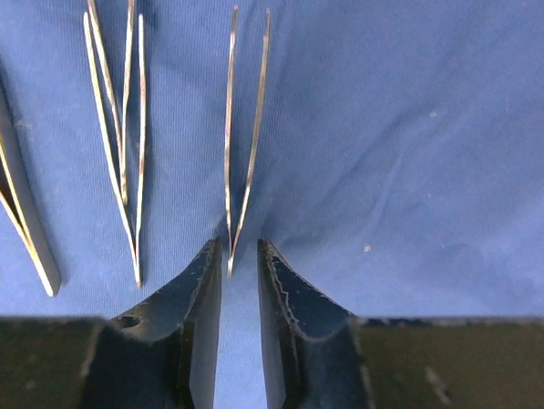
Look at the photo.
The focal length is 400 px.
Prompt: What distance is point (446, 314) from the camera at (m)? A rough figure will do. Tell me briefly.
Response: 0.20 m.

Prompt: Need the closer of point (21, 135) and point (373, 243) to the camera. Answer in a sentence.
Response: It's point (21, 135).

Prompt: Depth of point (38, 296) from the viewer (m)? A rough figure will do. Answer in a sentence.
Response: That's 0.15 m.

Prompt: does point (200, 95) sit further than 0.06 m away from the lens
Response: Yes.

Prompt: what is distance between point (446, 314) and point (21, 135)
(Unit: m) A rough figure will do. Answer in a sentence.
Response: That's roughly 0.20 m.

Prompt: Where along the depth axis is point (513, 72), counting from the camera (m)? A rough figure will do. Tell me briefly.
Response: 0.13 m from the camera.

Prompt: Give the depth of point (214, 247) relative to the camera. (Unit: m) A rough figure will do. Tell me briefly.
Response: 0.13 m.

